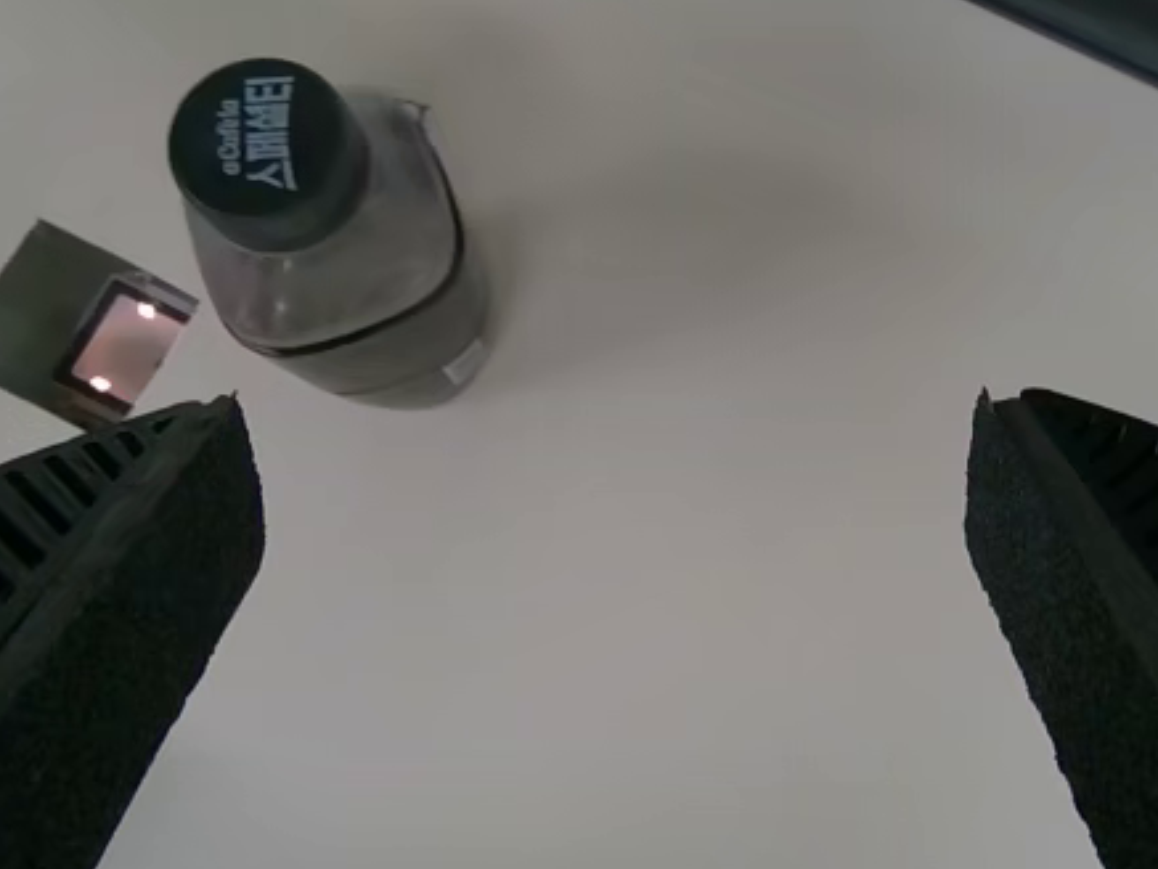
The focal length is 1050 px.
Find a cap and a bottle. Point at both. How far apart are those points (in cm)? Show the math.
Cap: pixel (266, 139), depth ≈ 21.7 cm
Bottle: pixel (329, 239), depth ≈ 23.2 cm
Offset across the image ≈ 2.1 cm
Depth offset = 23.2 - 21.7 = 1.5 cm
Total distance = √(offset across the image² + depth offset²) = √(2.1² + 1.5²) = 2.6 cm
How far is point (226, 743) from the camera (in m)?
0.338
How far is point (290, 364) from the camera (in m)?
0.269
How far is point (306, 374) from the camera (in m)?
0.279
